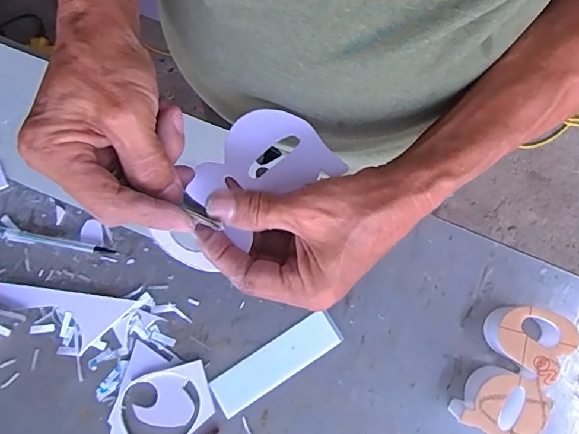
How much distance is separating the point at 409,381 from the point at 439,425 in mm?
48

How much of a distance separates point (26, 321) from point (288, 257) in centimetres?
34.0

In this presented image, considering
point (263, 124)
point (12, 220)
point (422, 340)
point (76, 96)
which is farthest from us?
point (12, 220)

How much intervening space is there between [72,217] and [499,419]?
0.473 meters

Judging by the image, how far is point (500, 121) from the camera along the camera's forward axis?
0.908ft

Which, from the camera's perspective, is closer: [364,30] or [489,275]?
[364,30]

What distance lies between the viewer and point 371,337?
481 mm

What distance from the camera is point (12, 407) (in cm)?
50.8

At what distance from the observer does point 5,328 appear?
0.518 metres

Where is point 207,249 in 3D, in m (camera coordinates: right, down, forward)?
(-0.050, 0.020, 0.298)

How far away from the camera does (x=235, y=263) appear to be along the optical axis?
29.5 centimetres

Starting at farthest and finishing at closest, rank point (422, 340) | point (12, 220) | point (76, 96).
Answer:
point (12, 220) > point (422, 340) > point (76, 96)

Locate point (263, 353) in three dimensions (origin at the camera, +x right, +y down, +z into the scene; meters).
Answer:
(-0.025, 0.137, 0.490)

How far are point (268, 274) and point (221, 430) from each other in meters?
0.268

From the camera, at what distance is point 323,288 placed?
0.277 metres

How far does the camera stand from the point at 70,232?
529 millimetres

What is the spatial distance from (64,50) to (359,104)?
0.168 m

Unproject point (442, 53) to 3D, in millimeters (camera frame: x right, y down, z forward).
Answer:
(93, -99, 270)

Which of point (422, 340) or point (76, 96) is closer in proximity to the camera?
point (76, 96)

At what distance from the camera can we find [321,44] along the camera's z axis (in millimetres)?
264

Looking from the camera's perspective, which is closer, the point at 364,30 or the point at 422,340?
the point at 364,30

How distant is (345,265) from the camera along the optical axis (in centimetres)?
27.6

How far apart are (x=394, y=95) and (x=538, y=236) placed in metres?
1.099
